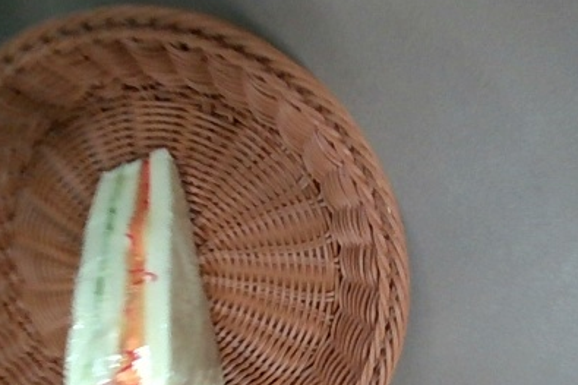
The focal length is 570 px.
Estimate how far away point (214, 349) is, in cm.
33.3
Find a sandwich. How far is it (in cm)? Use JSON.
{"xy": [144, 296], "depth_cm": 26.6}
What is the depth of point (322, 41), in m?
0.32
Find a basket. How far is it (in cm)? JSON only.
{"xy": [369, 215], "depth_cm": 27.8}
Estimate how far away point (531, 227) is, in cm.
31.6
